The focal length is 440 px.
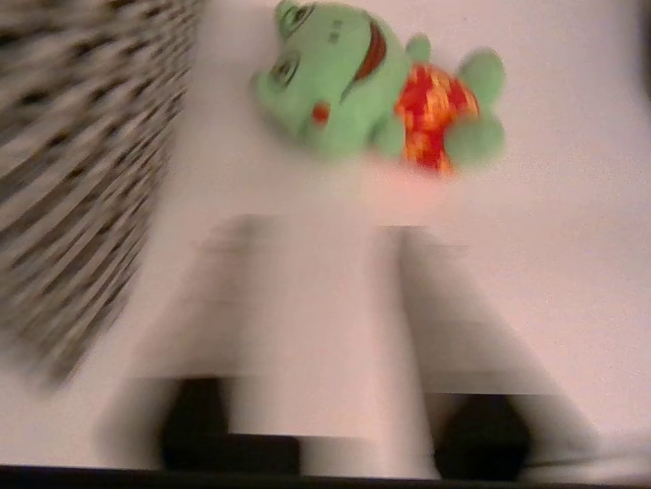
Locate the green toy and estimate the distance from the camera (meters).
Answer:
(372, 88), 0.305 meters

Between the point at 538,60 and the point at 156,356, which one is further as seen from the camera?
the point at 538,60

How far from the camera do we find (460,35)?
44.5 cm

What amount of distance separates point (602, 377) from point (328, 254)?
210 mm

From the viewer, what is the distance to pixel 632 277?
0.36 metres

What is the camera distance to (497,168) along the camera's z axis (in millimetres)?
381

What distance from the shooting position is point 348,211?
0.33 meters

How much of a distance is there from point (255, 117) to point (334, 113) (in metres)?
0.08

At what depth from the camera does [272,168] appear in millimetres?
333

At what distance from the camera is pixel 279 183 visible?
32.9 centimetres

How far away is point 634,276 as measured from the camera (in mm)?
366

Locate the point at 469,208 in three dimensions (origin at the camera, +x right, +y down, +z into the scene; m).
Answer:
(0.112, -0.028, 0.359)

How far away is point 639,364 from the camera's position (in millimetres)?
335

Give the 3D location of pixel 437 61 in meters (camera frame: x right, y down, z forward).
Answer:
(0.103, -0.170, 0.422)

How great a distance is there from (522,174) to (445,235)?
0.324 ft

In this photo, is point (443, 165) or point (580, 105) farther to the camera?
point (580, 105)

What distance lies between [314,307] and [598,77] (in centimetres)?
38.0

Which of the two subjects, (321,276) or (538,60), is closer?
(321,276)
